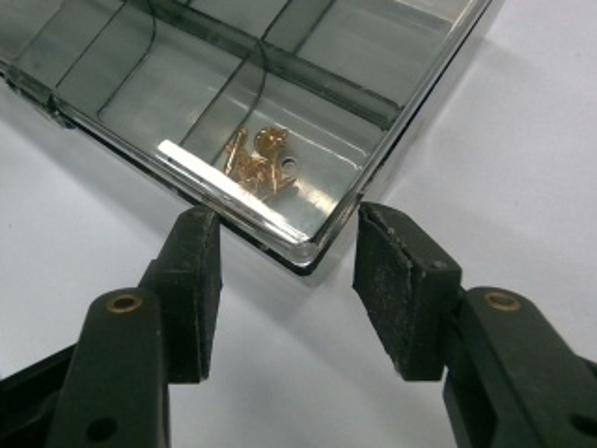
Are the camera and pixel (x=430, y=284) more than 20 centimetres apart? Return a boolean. False
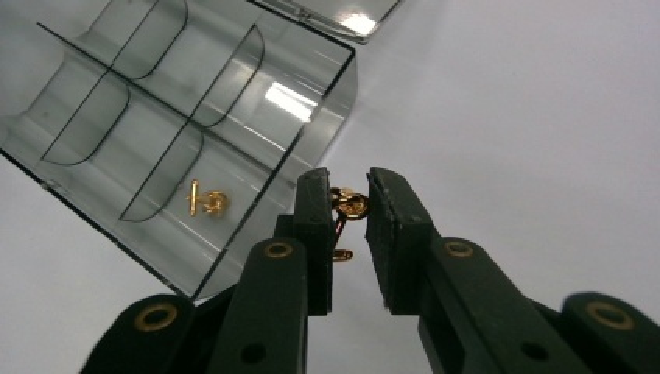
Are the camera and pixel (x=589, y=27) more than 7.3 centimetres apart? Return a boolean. True
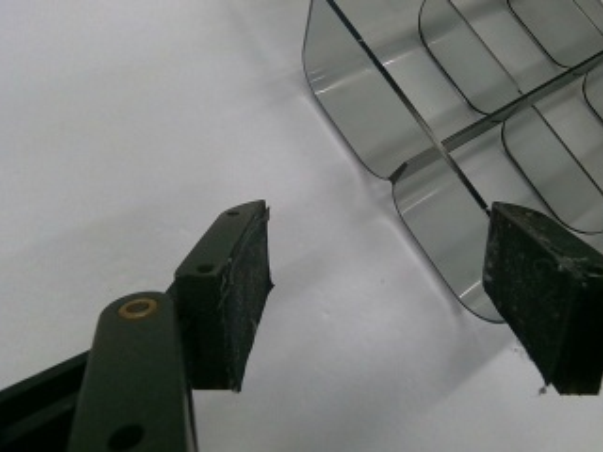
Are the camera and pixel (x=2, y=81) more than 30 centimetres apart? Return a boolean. False
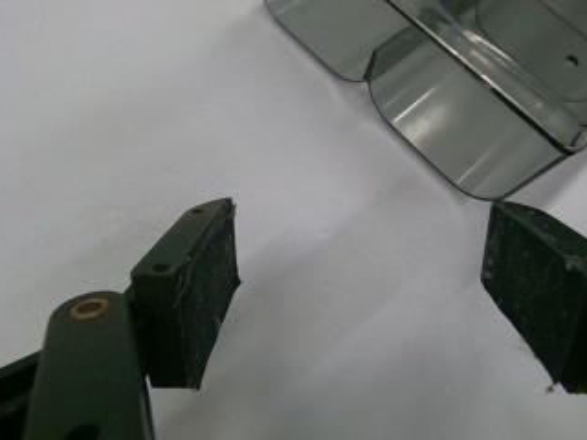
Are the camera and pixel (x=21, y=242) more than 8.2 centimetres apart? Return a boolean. True
